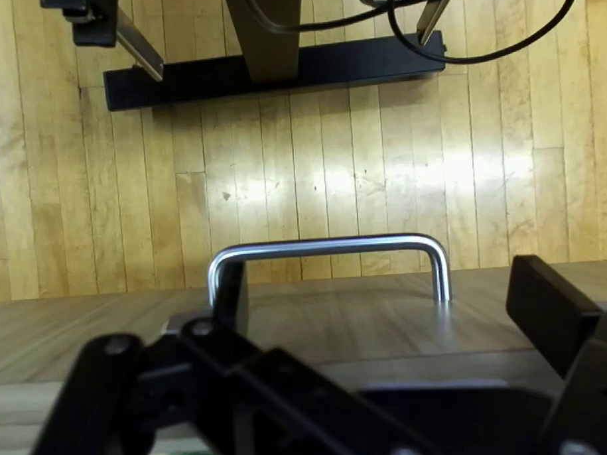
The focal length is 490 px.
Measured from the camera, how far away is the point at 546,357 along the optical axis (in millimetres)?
140

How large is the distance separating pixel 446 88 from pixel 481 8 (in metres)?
0.150

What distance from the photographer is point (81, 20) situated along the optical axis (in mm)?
246

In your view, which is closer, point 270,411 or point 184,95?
point 270,411

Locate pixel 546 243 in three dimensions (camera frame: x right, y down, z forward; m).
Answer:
(0.454, 0.030, 0.927)

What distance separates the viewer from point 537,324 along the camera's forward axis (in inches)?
5.71

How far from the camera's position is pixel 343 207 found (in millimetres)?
919

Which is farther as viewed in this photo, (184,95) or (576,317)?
(184,95)

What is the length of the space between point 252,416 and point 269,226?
830 millimetres

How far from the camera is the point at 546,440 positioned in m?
0.075

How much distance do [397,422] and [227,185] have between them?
2.833ft

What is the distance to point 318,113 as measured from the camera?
2.986 ft

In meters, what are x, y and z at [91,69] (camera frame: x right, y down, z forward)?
(-0.408, -0.303, 0.921)

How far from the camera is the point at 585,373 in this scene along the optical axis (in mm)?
94

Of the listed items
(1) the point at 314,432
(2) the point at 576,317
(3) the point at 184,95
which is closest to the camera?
(1) the point at 314,432

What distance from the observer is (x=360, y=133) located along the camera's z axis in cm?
91.1

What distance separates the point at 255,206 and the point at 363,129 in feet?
0.816

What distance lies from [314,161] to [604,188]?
0.536 meters

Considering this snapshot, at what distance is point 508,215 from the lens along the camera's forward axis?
0.921m

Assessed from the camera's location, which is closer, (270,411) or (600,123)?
(270,411)

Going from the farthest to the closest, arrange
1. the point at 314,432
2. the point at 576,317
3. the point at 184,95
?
the point at 184,95
the point at 576,317
the point at 314,432

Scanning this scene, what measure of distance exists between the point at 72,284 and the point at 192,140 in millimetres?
366

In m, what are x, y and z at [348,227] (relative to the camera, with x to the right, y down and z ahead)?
(0.084, 0.001, 0.920)
